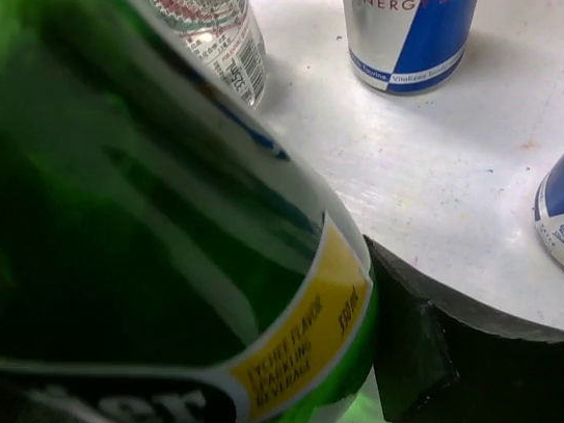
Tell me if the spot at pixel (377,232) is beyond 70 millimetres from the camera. yes
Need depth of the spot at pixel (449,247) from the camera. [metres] 0.161 metres
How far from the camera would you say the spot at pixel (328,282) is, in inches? 3.2 inches
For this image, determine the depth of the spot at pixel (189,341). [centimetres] 6.3 centimetres
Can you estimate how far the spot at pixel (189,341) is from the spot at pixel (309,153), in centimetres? 13.8 centimetres
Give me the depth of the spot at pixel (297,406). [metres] 0.082 metres
